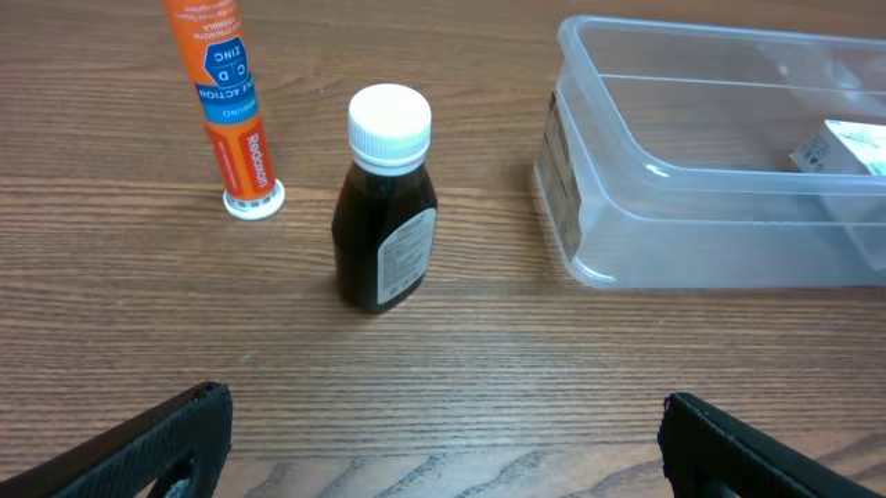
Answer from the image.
Which should be considered farther from the gripper's fingertips, the orange tube or the white carton at pixel 846,145?
A. the orange tube
B. the white carton
B
Which is it in the photo: is the white cap at pixel 389,129 to the left or to the right of the orange tube?
A. right
B. left
A
camera-relative depth of the white cap at pixel 389,129 versus the white carton at pixel 846,145: closer or farther?
A. closer
B. farther
A
Considering only down and up in the image, which one brings the gripper closer to the white cap at pixel 389,129?
A. down
B. up
B
